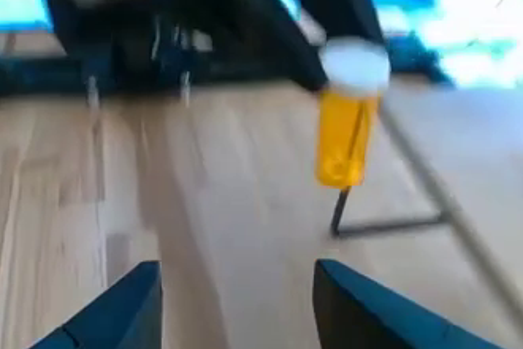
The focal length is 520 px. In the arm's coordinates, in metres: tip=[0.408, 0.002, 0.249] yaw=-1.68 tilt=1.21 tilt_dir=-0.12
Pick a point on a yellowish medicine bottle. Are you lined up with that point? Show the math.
Yellowish medicine bottle: pixel (354, 59)
Where the gripper would land if lowered straight down: below the image
Offset right in the image: about 0.051 m
Offset up in the image: about 0.119 m
Image right, in the arm's axes = (cos(yaw), sin(yaw)) = (cos(-1.68), sin(-1.68)) = (-0.109, -0.994)
Image up, in the arm's axes = (-sin(yaw), cos(yaw)) = (0.994, -0.109)
Move = offset right * image right + offset up * image up = 0.051 * (-0.109, -0.994) + 0.119 * (0.994, -0.109) = (0.113, -0.064) m
New position = tip + move = (0.408, 0.002) + (0.113, -0.064) = (0.521, -0.062) m
Length of the move = sqrt(0.113^2 + (-0.064)^2) = 0.130 m
Lined up (within 0.02 m)? 0.130 >= 0.02, so no
